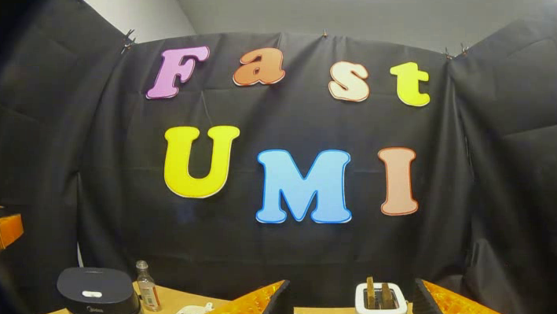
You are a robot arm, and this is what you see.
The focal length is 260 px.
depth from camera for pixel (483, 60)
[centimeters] about 82 centimeters
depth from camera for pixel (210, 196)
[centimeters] about 99 centimeters
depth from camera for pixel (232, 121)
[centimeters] about 108 centimeters
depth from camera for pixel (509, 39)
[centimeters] about 62 centimeters
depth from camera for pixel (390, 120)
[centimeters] about 105 centimeters
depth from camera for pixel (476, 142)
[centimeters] about 84 centimeters
